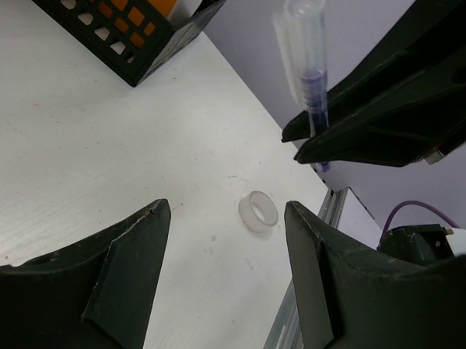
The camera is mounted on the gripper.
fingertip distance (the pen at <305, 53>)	8.0 centimetres.
